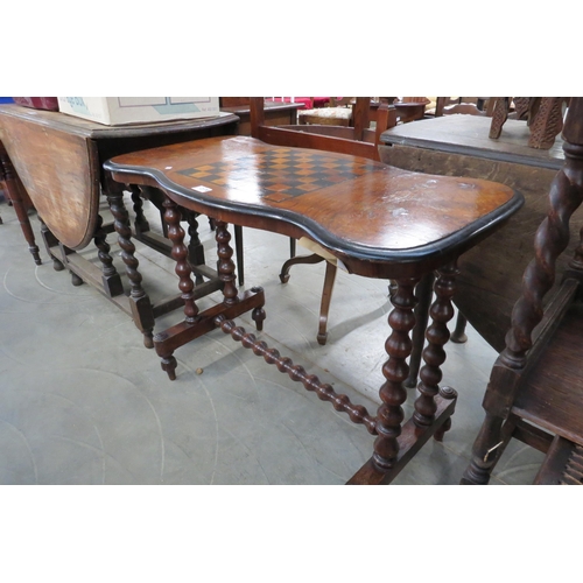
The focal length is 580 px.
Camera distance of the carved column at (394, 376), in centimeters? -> Roughly 125.4 centimeters.
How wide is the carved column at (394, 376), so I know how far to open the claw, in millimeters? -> Roughly 51 millimeters.
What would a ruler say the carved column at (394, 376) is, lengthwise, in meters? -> Roughly 0.416 meters.
